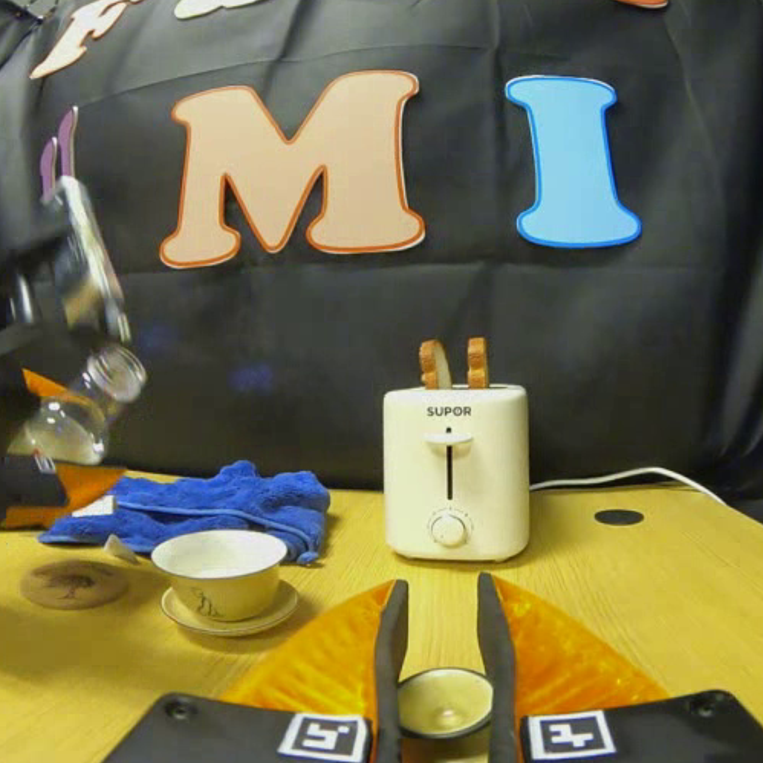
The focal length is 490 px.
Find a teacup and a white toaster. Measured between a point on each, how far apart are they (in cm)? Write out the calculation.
Teacup: pixel (219, 563), depth ≈ 28.1 cm
White toaster: pixel (456, 430), depth ≈ 39.0 cm
Offset in the image plane ≈ 18.6 cm
Depth offset = 39.0 - 28.1 = 10.9 cm
Total distance = √(offset in the image plane² + depth offset²) = √(18.6² + 10.9²) = 21.6 cm
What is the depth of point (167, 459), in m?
0.678
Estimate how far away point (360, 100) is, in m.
0.591
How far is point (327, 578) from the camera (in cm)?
36.6
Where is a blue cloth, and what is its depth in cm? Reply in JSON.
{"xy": [253, 502], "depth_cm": 41.1}
